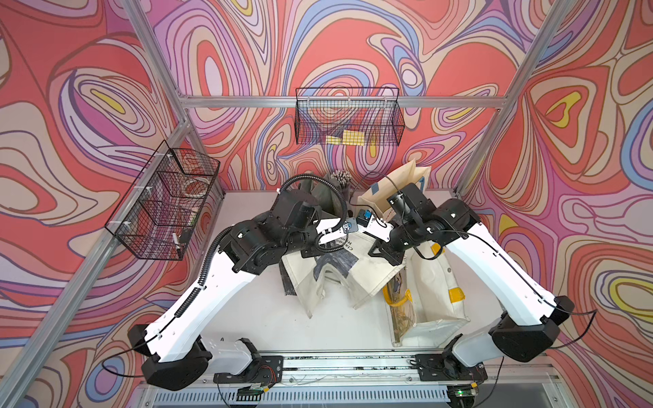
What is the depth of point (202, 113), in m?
0.956
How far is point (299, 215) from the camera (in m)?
0.434
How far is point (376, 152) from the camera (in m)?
1.118
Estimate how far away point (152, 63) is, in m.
0.786
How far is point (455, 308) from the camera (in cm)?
66.7
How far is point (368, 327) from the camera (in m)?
0.828
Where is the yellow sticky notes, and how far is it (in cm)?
(351, 137), 93.7 cm
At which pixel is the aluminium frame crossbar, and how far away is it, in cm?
(299, 103), 89.6 cm
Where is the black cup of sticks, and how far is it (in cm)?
(342, 178), 101.9 cm
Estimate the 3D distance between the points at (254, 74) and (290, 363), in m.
0.962
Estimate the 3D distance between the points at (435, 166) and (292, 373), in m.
1.013
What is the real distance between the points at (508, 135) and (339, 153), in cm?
65.8
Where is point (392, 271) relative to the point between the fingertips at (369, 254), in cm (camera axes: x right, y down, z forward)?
5.8, 4.0, -2.2
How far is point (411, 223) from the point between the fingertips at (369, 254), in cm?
17.4
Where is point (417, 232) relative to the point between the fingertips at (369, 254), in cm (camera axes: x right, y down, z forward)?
6.4, -7.4, -18.7
